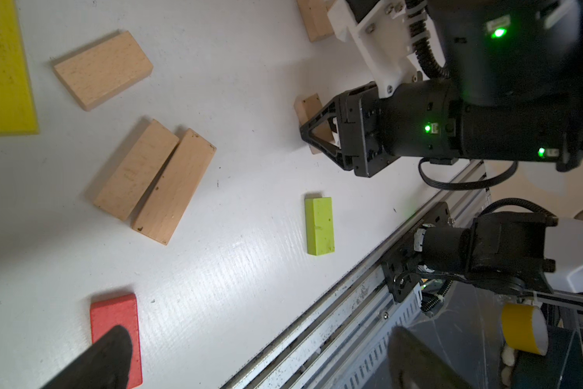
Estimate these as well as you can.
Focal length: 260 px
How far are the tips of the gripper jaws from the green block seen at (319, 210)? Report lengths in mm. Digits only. 206
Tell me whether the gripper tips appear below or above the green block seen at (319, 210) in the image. Below.
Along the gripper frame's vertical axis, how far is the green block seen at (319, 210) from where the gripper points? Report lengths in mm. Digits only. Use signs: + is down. 58
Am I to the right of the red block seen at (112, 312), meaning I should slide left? Yes.
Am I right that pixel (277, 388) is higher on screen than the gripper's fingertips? No.
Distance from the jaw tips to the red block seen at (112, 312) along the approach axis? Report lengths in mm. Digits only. 64
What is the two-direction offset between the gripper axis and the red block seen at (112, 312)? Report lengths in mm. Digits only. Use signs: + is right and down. (-103, 64)
